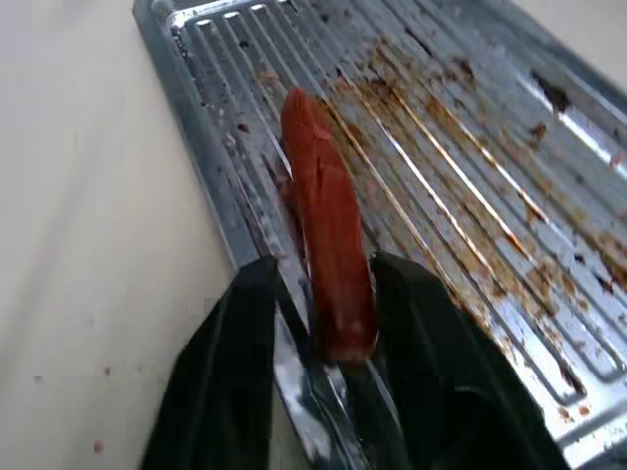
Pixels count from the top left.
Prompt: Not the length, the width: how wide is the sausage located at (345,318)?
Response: 0.6 in.

